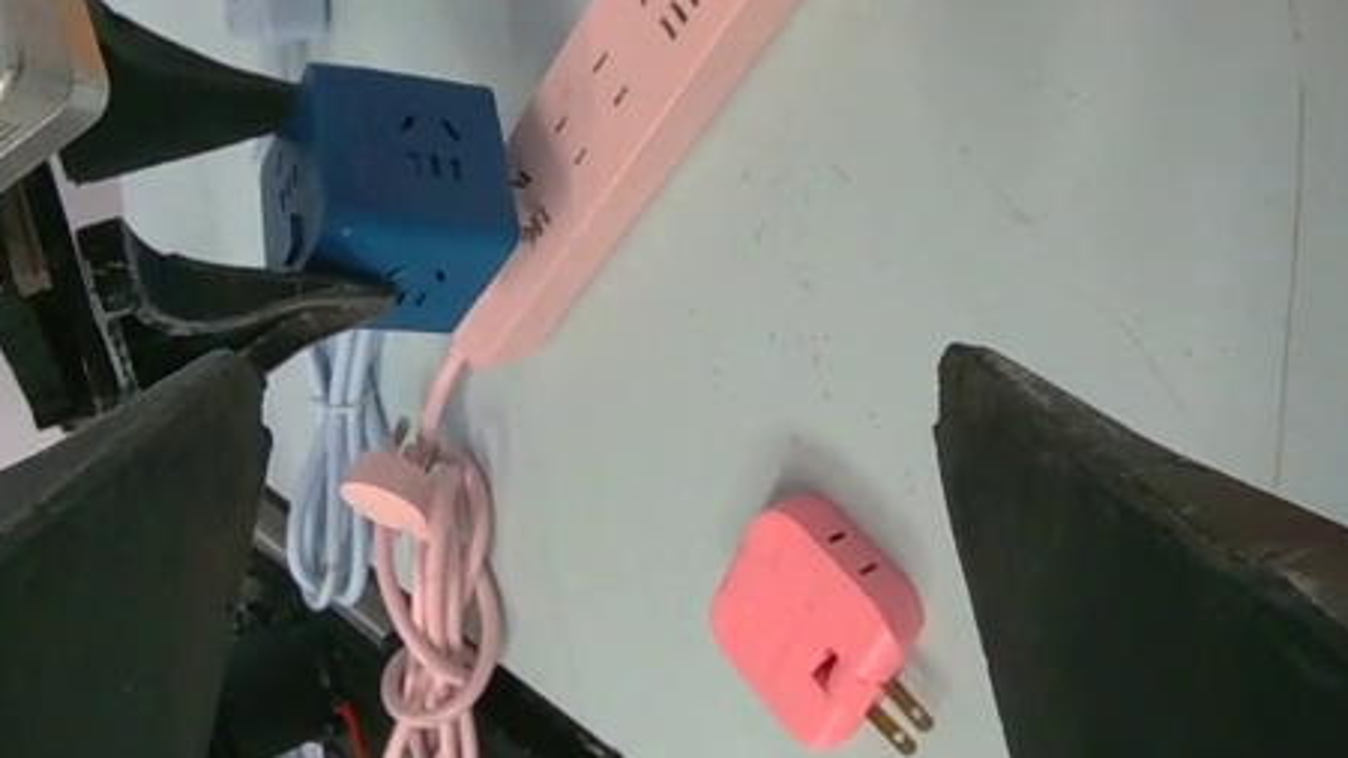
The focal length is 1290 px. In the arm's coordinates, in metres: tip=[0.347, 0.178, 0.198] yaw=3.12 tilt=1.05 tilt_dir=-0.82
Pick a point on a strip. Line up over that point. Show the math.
Strip: at (657, 82)
Where the gripper would land: (1289, 183)
Offset right in the picture ≈ -0.157 m
Offset up in the picture ≈ 0.010 m
Picture right, in the arm's axes = (cos(yaw), sin(yaw)) = (cos(3.12), sin(3.12)) = (-1.000, 0.022)
Picture up, in the arm's axes = (-sin(yaw), cos(yaw)) = (-0.022, -1.000)
Move = offset right × picture right + offset up × picture up = -0.157 × (-1.000, 0.022) + 0.010 × (-0.022, -1.000) = (0.157, -0.013) m
Target = tip + move = (0.347, 0.178) + (0.157, -0.013) = (0.504, 0.165) m
Length of the move = √(0.157² + (-0.013)²) = 0.158 m
Lined up before moving (within 0.02 m)? 0.158 ≥ 0.02, so no
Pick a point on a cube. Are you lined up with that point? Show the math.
Cube: at (387, 193)
Where the gripper would land: (1289, 183)
Offset right in the picture ≈ -0.201 m
Offset up in the picture ≈ -0.021 m
Picture right, in the arm's axes = (cos(yaw), sin(yaw)) = (cos(3.12), sin(3.12)) = (-1.000, 0.022)
Picture up, in the arm's axes = (-sin(yaw), cos(yaw)) = (-0.022, -1.000)
Move = offset right × picture right + offset up × picture up = -0.201 × (-1.000, 0.022) + (-0.021) × (-0.022, -1.000) = (0.201, 0.017) m
Target = tip + move = (0.347, 0.178) + (0.201, 0.017) = (0.548, 0.195) m
Length of the move = √(0.201² + 0.017²) = 0.202 m
Lined up (within 0.02 m)? 0.202 ≥ 0.02, so no
